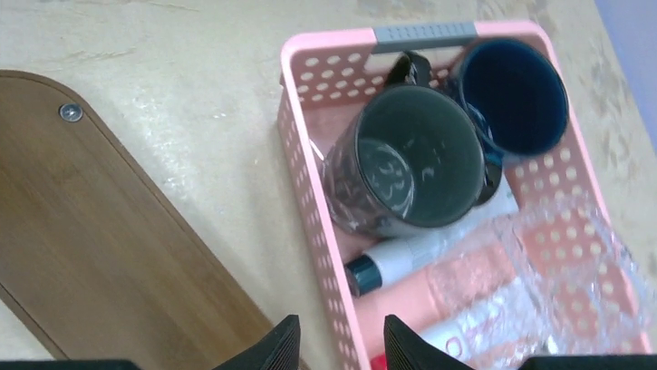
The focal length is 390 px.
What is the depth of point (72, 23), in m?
0.271
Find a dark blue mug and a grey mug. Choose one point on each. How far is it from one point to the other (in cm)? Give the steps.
Dark blue mug: at (510, 95), depth ≈ 31.1 cm
Grey mug: at (410, 172), depth ≈ 30.0 cm
Gap across the image ≈ 10.3 cm
Depth gap = 31.1 - 30.0 = 1.1 cm
Total distance = sqrt(gap across the image^2 + depth gap^2) = sqrt(10.3^2 + 1.1^2) = 10.4 cm
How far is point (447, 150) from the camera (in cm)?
26.9
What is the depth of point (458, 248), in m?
0.325
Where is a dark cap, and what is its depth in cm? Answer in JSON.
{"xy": [364, 276], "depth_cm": 27.6}
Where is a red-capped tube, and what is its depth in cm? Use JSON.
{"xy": [465, 337], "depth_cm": 29.4}
